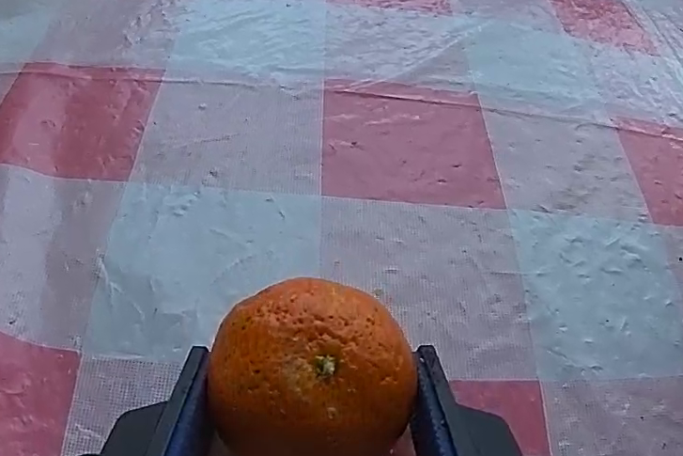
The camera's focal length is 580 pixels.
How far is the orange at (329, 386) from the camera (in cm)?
10.6
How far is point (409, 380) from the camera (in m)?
0.104
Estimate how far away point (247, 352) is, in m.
0.101
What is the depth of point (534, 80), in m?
0.218
